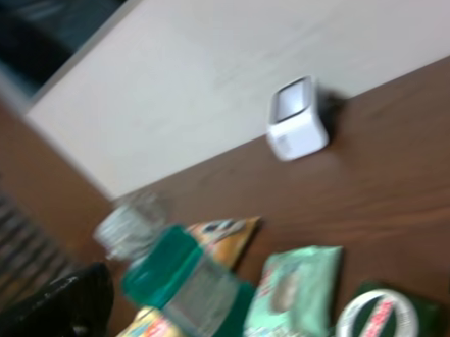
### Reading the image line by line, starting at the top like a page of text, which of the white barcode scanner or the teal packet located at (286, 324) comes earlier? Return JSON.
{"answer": "the white barcode scanner"}

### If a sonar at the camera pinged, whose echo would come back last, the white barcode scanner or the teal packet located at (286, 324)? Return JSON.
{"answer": "the white barcode scanner"}

